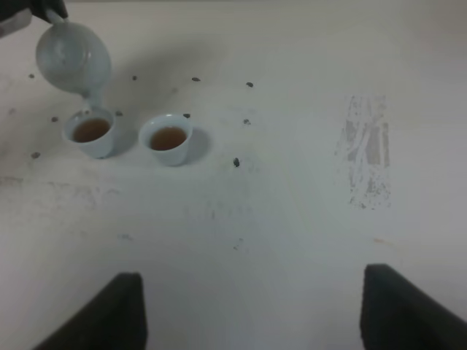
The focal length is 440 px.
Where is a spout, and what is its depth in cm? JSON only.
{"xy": [92, 101], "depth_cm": 52.9}
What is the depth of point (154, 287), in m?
0.401
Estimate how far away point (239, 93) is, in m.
0.561
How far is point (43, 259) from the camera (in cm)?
42.9
